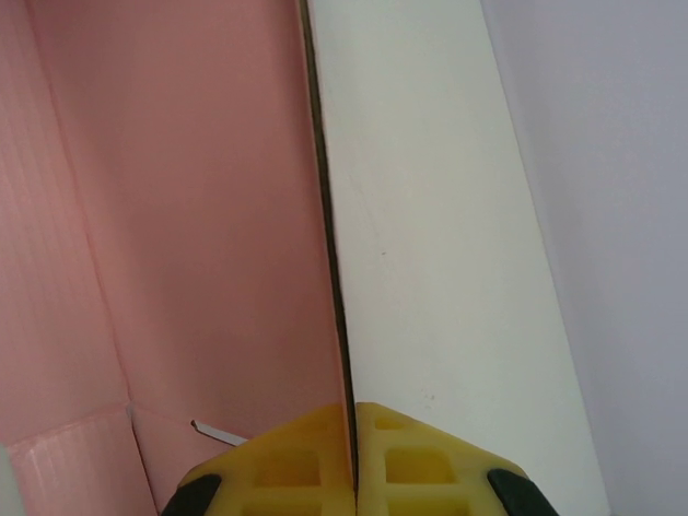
(1) Q: distance between point <397, 425> and point <641, 373> (metres)? Digits only.
Solution: 0.516
(2) Which of point <657, 467> and point <278, 490> is at the greater distance from the camera?
Solution: point <657, 467>
(3) Of the two, point <397, 425> and point <567, 350>, which is closest to the camera?
Solution: point <397, 425>
